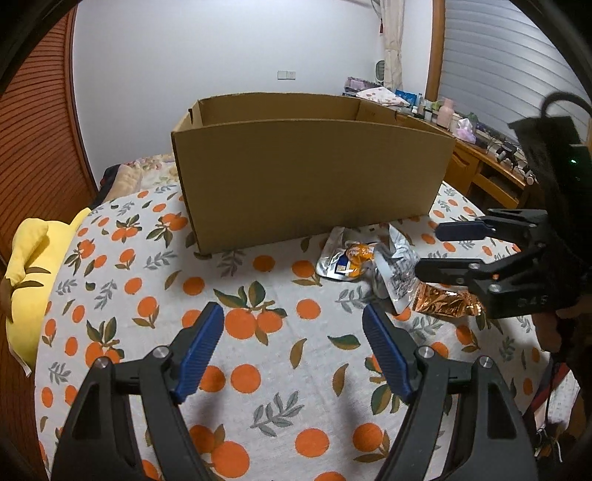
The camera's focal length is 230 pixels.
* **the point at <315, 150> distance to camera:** 167 millimetres
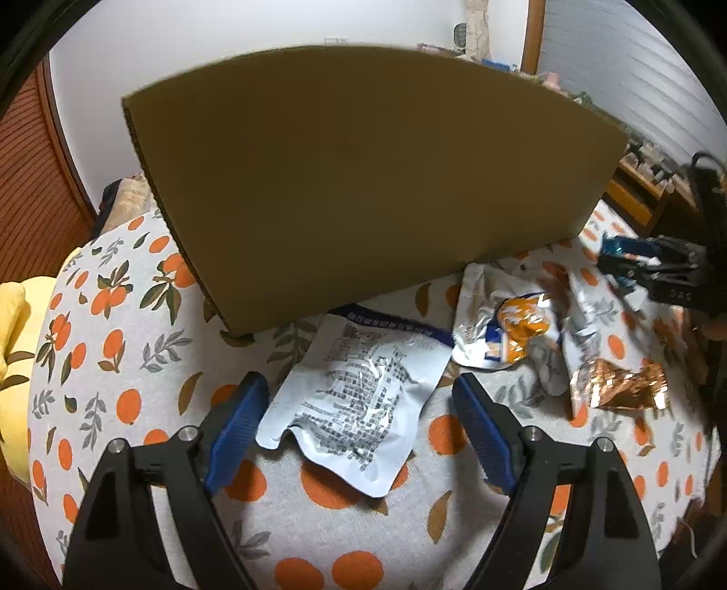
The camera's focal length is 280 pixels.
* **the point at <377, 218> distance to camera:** 105 millimetres
